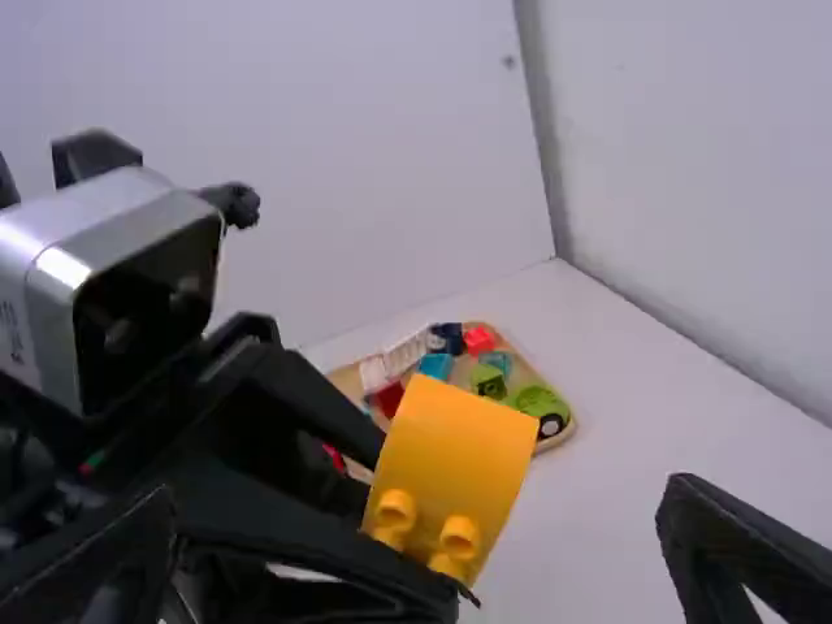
From this vantage point, how far off is the green toy car at (x=538, y=402)? Answer: Roughly 0.492 metres
Compared to 0.045 metres, is the yellow block at (x=458, y=449) wider? Answer: No
